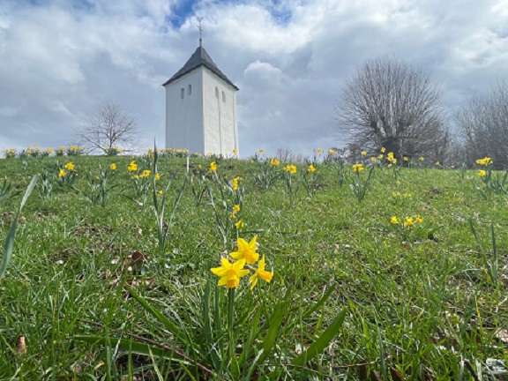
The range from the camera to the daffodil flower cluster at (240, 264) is 0.489 m.
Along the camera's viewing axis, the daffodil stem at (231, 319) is 0.550 m out.
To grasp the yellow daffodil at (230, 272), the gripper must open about 0.048 m.
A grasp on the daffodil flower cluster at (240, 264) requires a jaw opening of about 0.075 m.
